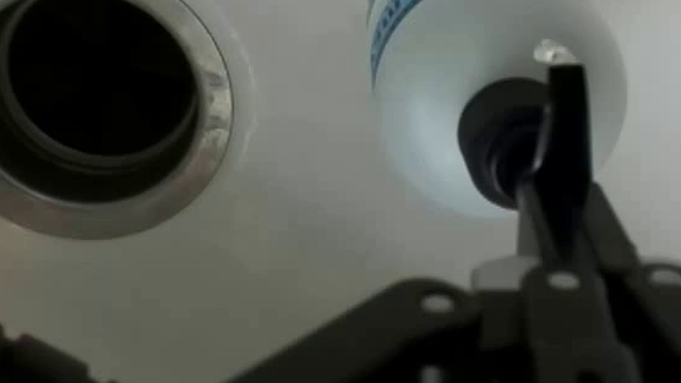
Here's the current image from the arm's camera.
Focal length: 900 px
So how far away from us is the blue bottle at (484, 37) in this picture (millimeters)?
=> Close to 202 millimeters.
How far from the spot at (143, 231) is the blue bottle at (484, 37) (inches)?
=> Estimated: 8.1 inches.
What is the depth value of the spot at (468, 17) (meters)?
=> 0.206 meters from the camera.
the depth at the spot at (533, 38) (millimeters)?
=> The depth is 200 millimeters.
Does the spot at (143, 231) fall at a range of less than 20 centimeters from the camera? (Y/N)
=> N
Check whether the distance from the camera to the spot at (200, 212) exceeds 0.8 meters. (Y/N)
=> N
